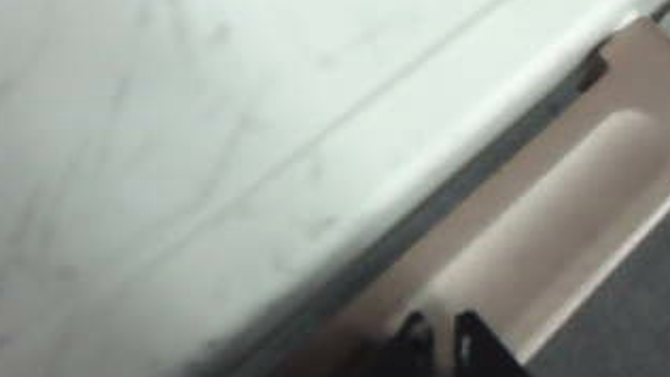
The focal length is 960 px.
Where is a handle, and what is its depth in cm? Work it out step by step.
Pixel: (599, 219)
Opposite edges: (497, 169), (605, 277)
Size in the image = sqrt((605 - 497)**2 + (277 - 169)**2) = 153 px
Physical size ~ 2.2 cm
Depth = focal length * physical size / size in the image = 960 * 2.2 / 153 = 13.8 cm
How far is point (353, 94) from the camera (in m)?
0.129
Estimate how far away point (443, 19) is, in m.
0.138
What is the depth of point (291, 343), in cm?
12.5
